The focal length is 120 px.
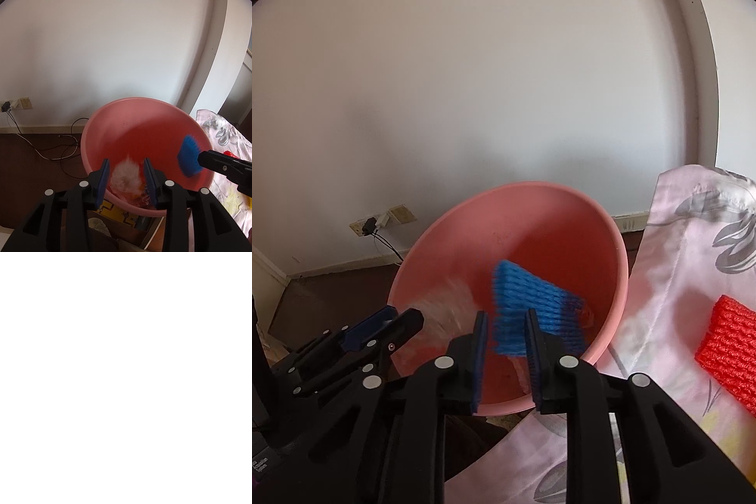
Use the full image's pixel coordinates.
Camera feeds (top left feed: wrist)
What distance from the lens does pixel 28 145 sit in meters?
0.67

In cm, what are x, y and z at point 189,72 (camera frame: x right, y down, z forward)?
(37.5, -31.8, 58.3)

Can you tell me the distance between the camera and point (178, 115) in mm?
244

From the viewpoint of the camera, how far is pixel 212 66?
43.7 centimetres

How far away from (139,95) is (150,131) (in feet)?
1.42

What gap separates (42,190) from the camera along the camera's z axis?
500 mm

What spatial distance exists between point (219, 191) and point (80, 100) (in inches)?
28.37

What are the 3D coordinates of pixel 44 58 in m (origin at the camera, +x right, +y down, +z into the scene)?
(-0.409, -0.346, 0.425)

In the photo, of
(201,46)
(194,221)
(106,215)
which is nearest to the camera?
(194,221)

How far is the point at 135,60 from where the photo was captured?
523 mm

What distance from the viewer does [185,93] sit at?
68.7 centimetres

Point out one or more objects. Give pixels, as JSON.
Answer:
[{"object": "crumpled clear wrap", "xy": [125, 177]}]

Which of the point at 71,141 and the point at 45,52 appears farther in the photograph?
the point at 71,141

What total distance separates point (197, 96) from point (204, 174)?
0.57 metres

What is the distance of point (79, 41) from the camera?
41.7cm

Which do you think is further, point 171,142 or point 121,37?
point 121,37

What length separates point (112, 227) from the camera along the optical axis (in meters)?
0.44

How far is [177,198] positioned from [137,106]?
219 mm
